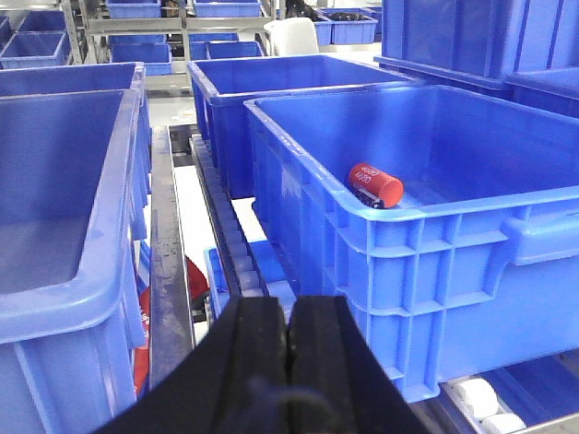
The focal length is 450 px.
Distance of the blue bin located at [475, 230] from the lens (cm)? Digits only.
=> 31.1
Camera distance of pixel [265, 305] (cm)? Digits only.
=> 10.6
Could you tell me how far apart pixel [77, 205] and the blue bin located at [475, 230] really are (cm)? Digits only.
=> 51.1
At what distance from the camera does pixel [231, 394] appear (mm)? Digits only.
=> 78
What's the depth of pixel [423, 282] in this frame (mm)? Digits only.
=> 321
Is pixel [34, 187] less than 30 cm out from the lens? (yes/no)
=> no
